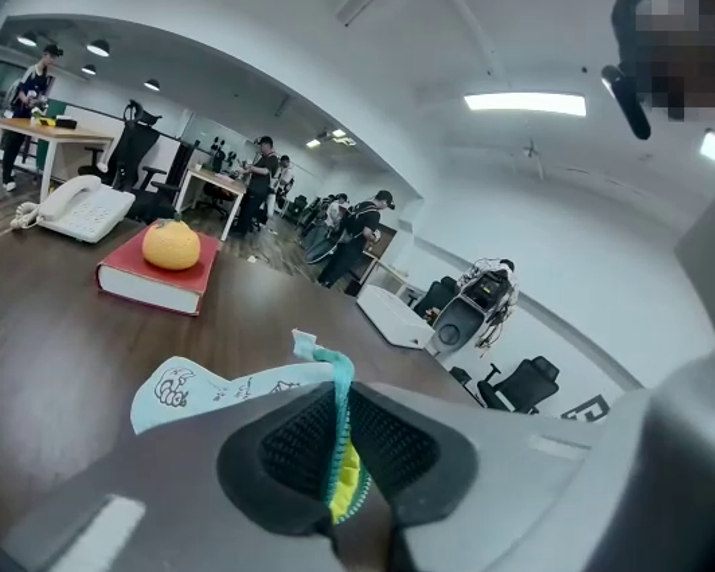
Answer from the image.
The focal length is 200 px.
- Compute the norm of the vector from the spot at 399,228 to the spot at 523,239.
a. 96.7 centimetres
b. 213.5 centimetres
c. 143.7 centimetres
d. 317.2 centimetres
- b.
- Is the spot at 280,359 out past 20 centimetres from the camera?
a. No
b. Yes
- b.
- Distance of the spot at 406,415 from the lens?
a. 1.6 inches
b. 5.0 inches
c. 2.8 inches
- c.
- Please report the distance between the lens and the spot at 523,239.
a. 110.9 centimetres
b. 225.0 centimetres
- b.
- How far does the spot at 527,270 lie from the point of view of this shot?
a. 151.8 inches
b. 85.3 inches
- b.
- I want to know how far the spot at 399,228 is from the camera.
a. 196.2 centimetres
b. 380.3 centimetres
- b.
